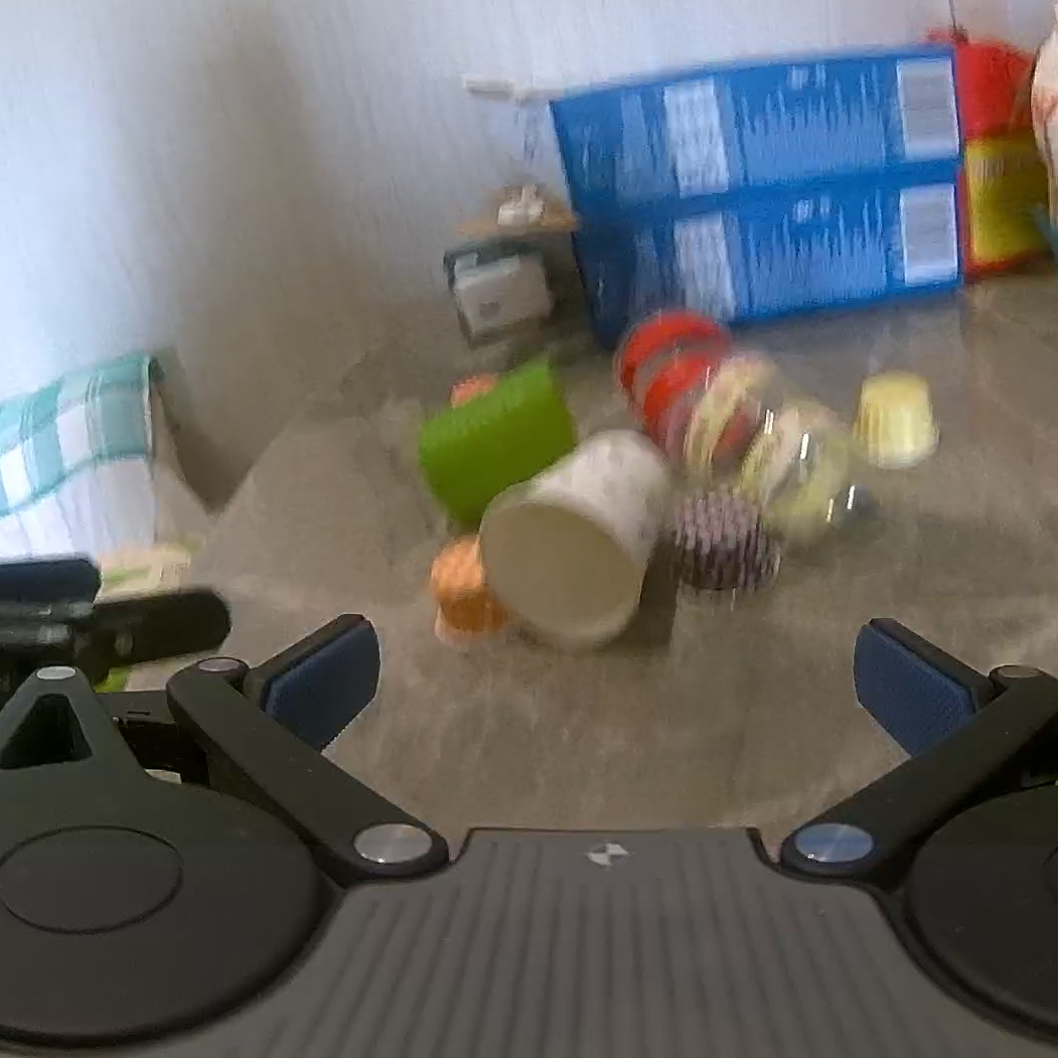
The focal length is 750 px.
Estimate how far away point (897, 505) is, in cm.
33.4
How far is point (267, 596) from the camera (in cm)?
37.4
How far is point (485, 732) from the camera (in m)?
0.265
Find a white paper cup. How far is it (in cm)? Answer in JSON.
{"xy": [568, 544], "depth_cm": 28.2}
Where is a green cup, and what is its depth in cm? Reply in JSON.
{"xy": [501, 439], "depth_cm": 37.2}
